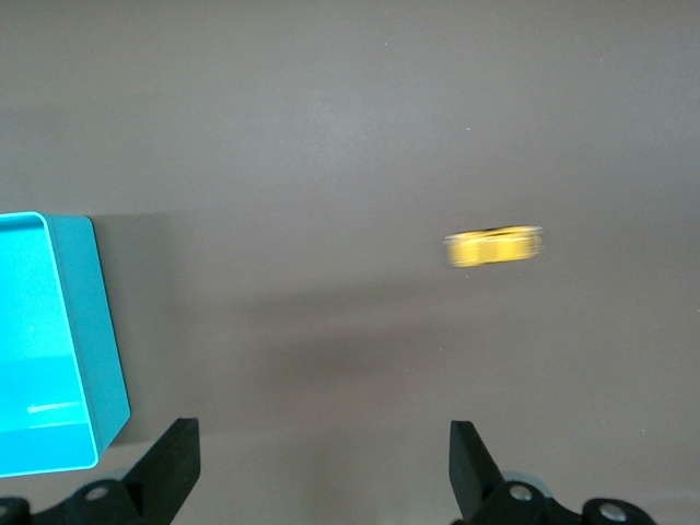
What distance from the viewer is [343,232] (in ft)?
1.892

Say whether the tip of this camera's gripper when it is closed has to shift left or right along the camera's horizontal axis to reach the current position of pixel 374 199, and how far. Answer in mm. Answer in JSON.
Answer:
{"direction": "right", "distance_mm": 39}

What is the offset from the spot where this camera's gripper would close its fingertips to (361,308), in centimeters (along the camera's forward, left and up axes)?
(43.1, -2.2, 0.4)

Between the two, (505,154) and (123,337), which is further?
(123,337)

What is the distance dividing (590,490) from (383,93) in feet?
2.187

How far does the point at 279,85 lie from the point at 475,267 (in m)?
0.355

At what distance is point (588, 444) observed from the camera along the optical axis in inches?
25.07

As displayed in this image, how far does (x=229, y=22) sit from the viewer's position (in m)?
0.528

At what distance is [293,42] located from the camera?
53.3 cm

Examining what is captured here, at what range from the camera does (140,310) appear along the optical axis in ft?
1.942

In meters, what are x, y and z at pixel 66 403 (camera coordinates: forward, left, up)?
(0.615, 0.421, -0.199)

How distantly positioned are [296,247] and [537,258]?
33.3cm

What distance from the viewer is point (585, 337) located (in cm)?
60.7

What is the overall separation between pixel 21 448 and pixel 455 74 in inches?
30.63

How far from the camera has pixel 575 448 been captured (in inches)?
25.12

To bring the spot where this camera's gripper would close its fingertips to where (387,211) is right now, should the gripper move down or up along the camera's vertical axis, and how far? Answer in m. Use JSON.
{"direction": "up", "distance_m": 0.137}

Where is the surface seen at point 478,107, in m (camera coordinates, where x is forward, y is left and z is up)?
(0.550, -0.163, 0.208)

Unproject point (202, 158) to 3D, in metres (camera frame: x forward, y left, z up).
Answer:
(0.557, 0.198, 0.144)

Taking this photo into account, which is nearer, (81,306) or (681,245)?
(81,306)

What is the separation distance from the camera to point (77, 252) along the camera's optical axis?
527mm

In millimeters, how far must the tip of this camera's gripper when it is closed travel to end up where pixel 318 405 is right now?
479

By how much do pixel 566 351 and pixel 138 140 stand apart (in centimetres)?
65.9

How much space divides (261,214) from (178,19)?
26.3 cm

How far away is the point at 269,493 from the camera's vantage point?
0.645 m

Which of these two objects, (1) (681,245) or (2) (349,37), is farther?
(1) (681,245)
